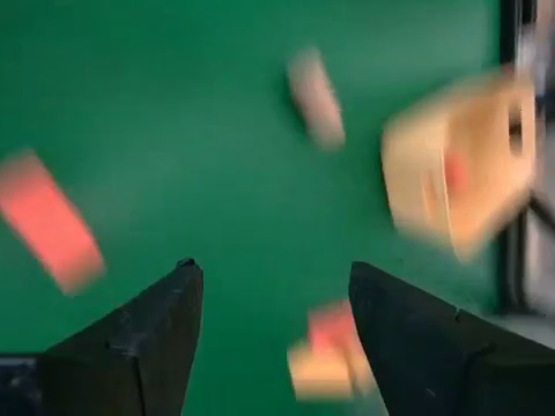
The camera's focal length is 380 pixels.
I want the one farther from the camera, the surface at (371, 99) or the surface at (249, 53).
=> The surface at (371, 99).
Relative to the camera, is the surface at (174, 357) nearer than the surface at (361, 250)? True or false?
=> True.
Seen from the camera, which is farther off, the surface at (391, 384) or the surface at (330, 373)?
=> The surface at (330, 373).
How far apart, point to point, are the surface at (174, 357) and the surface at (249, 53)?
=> 27.3 centimetres.
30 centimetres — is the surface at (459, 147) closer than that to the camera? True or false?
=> False.
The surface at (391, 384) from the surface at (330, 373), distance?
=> 38.4 centimetres.
